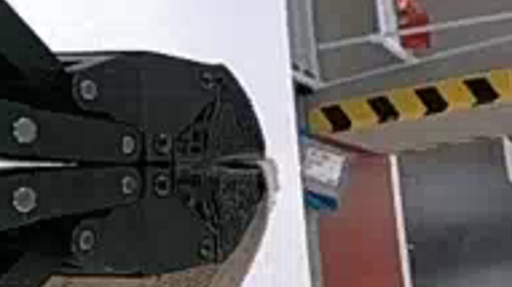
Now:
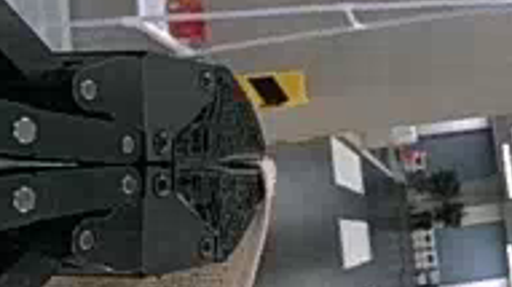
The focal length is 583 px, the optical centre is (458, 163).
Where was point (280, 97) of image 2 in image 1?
[493, 95]
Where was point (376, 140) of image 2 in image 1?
out of view
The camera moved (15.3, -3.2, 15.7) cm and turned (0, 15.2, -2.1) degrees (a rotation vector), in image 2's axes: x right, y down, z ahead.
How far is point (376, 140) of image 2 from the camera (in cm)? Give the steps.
Same point in image 1: out of view, so can't triangulate
Depth: about 829.6 cm
